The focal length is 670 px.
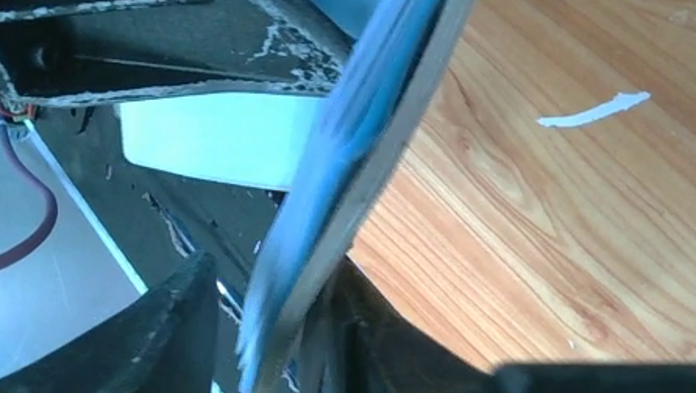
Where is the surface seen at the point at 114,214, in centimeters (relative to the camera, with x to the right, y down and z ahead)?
(-13.8, 1.1, 38.7)

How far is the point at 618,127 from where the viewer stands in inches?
7.96

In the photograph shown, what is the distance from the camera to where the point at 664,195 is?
19.9 cm

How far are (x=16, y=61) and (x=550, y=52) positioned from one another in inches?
5.97

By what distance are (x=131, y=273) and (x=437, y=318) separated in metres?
0.209

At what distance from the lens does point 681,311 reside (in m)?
0.203

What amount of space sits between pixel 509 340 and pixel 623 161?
0.077 m

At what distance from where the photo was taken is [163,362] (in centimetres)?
9.2

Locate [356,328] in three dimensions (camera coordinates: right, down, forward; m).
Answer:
(0.001, 0.019, 0.098)

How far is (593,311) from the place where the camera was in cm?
22.0

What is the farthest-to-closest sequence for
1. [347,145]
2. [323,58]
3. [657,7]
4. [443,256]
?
[443,256] → [657,7] → [323,58] → [347,145]

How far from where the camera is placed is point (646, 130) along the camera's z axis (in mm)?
198

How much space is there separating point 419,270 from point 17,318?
40.3cm

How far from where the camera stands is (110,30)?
0.148 metres

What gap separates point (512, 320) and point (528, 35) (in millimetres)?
98

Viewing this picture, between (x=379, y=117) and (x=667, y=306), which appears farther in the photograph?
(x=667, y=306)

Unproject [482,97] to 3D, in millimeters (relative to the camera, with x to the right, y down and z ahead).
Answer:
(45, -33, 227)

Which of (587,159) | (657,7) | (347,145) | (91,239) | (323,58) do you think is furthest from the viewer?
(91,239)

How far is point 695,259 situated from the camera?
19.8cm

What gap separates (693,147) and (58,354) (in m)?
0.173

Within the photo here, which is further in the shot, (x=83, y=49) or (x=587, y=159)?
(x=587, y=159)

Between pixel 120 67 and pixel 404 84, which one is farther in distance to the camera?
pixel 120 67

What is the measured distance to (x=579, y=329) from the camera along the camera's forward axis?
22.5cm
